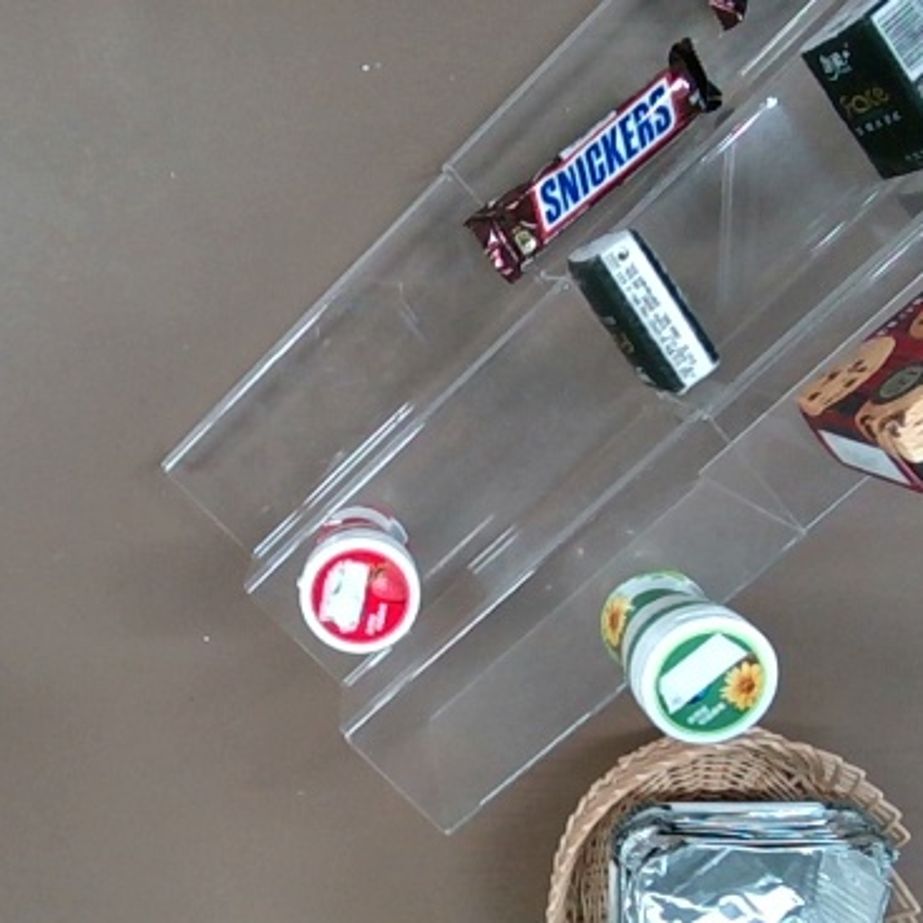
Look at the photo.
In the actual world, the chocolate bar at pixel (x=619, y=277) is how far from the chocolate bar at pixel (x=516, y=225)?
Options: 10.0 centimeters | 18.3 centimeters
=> 10.0 centimeters
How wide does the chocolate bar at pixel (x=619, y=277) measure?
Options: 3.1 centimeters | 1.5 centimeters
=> 3.1 centimeters
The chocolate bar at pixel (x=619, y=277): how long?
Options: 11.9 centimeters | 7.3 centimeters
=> 7.3 centimeters
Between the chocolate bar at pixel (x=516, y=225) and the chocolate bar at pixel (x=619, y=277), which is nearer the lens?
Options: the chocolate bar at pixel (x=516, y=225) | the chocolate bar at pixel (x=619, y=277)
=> the chocolate bar at pixel (x=619, y=277)
